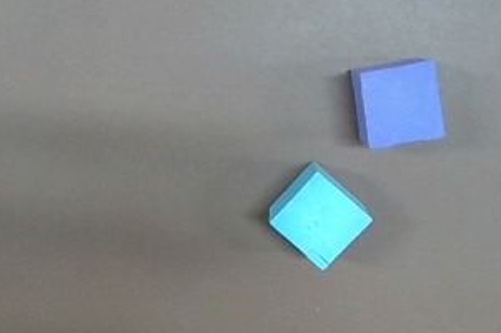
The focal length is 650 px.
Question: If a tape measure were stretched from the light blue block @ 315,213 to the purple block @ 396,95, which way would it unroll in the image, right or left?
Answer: right

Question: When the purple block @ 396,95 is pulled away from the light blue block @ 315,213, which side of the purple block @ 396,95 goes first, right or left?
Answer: right

